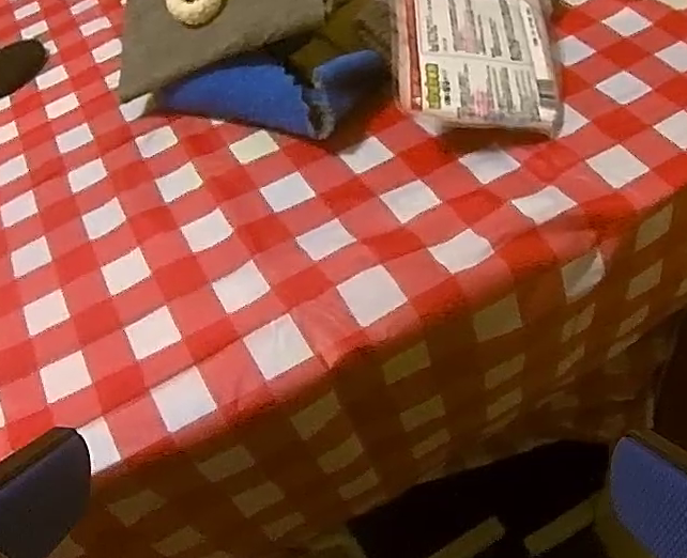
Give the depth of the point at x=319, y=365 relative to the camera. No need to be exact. 40cm
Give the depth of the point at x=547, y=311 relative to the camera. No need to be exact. 44cm
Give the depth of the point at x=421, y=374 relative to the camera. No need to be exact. 43cm
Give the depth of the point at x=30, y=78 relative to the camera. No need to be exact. 65cm
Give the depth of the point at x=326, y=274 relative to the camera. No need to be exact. 43cm
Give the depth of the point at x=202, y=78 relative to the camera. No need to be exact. 53cm
